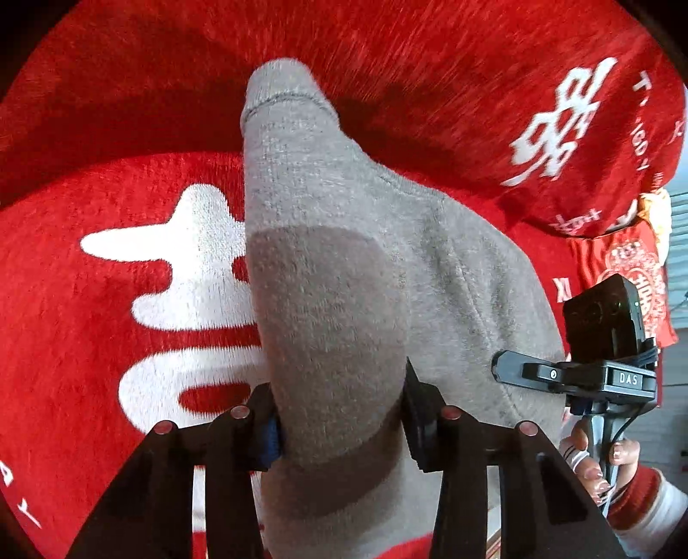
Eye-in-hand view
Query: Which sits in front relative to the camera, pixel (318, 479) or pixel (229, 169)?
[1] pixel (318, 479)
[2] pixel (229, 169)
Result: [1]
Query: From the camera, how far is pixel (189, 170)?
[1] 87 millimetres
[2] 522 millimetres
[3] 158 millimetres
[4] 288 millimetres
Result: [3]
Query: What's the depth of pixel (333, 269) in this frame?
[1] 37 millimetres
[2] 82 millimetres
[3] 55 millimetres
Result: [2]
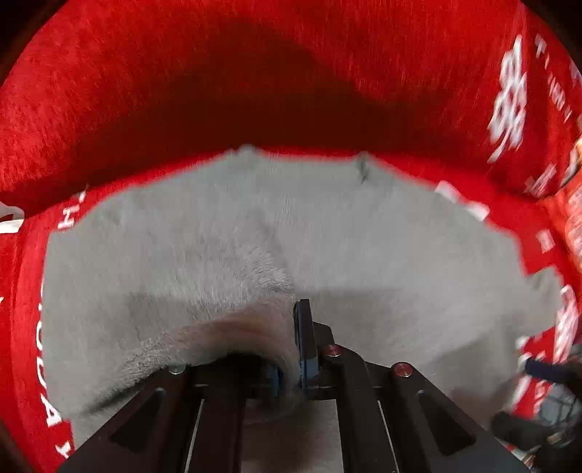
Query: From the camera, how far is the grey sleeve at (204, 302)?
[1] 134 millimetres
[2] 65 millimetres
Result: [1]
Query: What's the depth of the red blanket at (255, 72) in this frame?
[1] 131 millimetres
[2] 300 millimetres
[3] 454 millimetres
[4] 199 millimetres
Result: [1]
